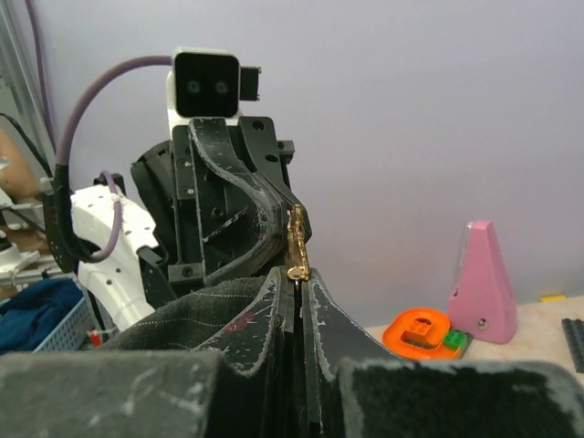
Question: What's the range from the camera to point x=248, y=261?
Answer: roughly 0.167m

Question: Looking at this photo, what's the depth of point x=54, y=330?
Answer: roughly 0.735m

Question: So how far away from us is point x=401, y=331 in this picture?
Answer: roughly 0.682m

Question: Which of point x=237, y=183 and point x=337, y=130 is at the greater distance from the camera?
Answer: point x=337, y=130

Question: distance camera point x=238, y=49
Answer: roughly 0.647m

Question: I need the actual distance from point x=238, y=49 to point x=401, y=331, not the on-screen one.
Answer: roughly 0.551m

Question: distance camera point x=213, y=38
Answer: roughly 0.642m

